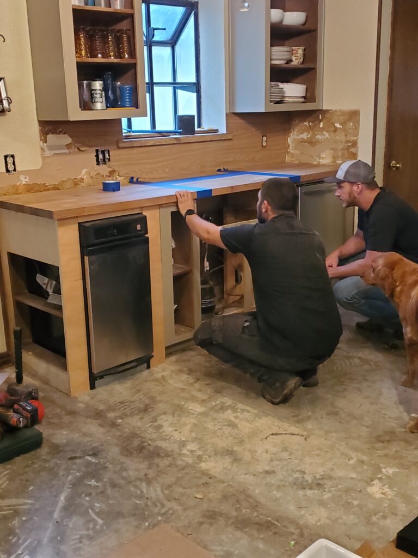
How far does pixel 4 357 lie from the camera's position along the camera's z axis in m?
3.29

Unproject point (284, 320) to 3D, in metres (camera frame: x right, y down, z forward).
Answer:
(0.35, 0.19, 2.67)

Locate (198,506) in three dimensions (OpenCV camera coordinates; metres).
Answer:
(-0.04, 0.80, 2.07)

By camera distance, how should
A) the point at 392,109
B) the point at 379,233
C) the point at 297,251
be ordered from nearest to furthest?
the point at 297,251 → the point at 379,233 → the point at 392,109

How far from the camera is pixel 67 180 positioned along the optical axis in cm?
341

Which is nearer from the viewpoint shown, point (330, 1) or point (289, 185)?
point (289, 185)

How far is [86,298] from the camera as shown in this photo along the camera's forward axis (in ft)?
9.34

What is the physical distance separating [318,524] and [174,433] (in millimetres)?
792

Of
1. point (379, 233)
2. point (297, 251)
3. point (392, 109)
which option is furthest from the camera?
point (392, 109)

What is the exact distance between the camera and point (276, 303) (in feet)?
8.79

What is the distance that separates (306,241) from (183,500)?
1.21 metres

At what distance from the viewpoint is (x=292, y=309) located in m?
2.65

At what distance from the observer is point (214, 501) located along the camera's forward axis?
6.84 ft

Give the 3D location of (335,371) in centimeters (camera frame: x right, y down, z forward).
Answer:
(68, 50, 312)

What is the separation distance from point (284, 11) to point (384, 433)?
319 cm

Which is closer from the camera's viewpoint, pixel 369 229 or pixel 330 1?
pixel 369 229

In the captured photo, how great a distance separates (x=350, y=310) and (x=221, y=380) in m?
1.02

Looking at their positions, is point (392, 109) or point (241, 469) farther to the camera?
point (392, 109)

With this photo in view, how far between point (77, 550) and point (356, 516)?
933 mm

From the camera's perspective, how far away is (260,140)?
446 cm

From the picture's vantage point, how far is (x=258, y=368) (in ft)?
9.32

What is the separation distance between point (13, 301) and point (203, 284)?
1.17 meters

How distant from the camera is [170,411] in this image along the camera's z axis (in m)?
2.74
